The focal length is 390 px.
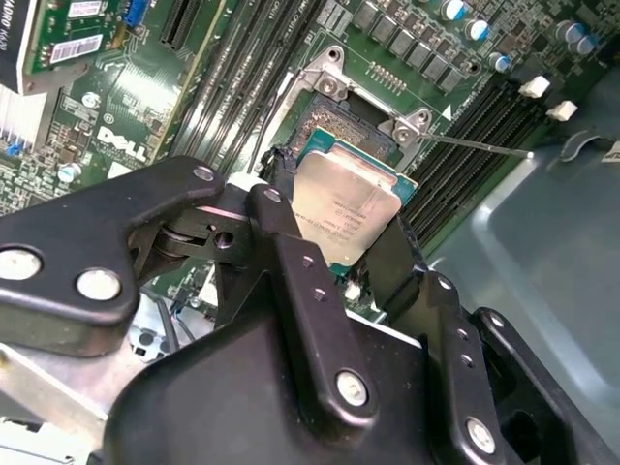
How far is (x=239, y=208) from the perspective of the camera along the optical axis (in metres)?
0.110

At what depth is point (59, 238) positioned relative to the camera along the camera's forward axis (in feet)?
0.213

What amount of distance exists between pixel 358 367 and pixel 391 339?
26mm

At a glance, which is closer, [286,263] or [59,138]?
[286,263]

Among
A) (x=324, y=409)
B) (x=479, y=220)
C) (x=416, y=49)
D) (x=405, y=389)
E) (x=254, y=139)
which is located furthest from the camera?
(x=479, y=220)

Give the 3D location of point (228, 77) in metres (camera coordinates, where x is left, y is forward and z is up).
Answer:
(0.039, 0.187, 0.075)

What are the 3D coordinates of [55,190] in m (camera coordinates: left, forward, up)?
(0.147, 0.221, 0.023)

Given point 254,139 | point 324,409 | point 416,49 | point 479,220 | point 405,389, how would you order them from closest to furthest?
point 324,409 < point 405,389 < point 416,49 < point 254,139 < point 479,220

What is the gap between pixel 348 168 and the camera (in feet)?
0.467

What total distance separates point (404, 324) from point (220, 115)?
0.459 ft

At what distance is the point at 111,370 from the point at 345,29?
172 millimetres

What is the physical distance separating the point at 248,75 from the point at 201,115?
0.032 metres

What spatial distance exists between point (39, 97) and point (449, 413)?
219mm

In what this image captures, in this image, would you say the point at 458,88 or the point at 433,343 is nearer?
the point at 433,343

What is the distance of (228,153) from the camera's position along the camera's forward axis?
20.8 centimetres

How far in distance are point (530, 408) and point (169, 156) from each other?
0.192m

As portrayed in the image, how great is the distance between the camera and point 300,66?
18.6 centimetres

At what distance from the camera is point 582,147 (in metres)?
0.188

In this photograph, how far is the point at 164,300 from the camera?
256mm

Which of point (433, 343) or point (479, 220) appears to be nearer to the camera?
point (433, 343)

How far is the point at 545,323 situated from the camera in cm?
16.0

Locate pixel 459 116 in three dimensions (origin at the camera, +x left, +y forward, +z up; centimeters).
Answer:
(-8.0, 20.1, 5.9)

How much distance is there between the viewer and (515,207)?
210 millimetres
